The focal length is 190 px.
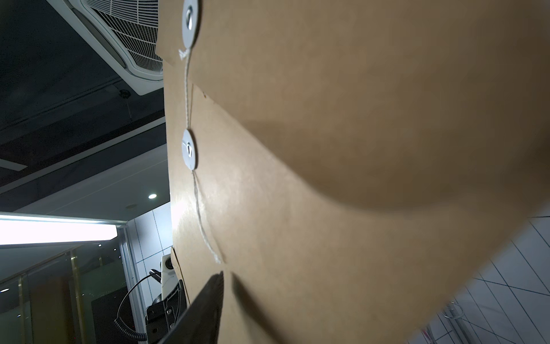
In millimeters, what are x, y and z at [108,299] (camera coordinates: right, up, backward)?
(-660, -495, -797)

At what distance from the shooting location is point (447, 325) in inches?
26.52

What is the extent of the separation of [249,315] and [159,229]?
0.846 m

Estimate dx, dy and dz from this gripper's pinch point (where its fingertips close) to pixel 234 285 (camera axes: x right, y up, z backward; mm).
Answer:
(-18, -4, -4)

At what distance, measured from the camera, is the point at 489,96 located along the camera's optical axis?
0.091 feet

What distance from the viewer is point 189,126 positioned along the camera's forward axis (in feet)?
0.382

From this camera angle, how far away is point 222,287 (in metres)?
0.090

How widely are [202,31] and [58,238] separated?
0.768 m

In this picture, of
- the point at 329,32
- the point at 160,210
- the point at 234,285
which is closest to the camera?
the point at 329,32

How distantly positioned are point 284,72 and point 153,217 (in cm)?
92.7

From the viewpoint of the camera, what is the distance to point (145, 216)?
0.811m

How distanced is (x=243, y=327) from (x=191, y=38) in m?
0.134

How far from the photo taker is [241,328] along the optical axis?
0.329ft

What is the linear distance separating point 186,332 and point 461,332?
103.8 cm

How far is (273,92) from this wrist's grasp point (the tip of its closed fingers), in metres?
0.084

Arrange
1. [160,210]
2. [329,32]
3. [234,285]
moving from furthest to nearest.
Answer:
[160,210] > [234,285] > [329,32]

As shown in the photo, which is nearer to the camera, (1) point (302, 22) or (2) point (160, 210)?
(1) point (302, 22)

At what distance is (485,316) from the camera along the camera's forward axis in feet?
1.846

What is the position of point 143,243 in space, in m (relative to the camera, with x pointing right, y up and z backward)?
(-0.504, -0.272, -0.784)

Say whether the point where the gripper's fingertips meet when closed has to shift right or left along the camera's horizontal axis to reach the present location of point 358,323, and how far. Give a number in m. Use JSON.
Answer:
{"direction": "right", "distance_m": 0.022}

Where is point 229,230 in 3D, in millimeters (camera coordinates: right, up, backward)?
(-18, -26, -94)

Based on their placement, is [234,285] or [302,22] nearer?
[302,22]

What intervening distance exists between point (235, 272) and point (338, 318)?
56 mm

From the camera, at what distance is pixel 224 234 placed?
3.93 inches

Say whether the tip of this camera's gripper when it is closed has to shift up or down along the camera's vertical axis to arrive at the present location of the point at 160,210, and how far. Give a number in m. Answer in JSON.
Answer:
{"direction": "down", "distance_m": 0.102}

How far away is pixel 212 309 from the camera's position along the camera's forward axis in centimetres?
7.6
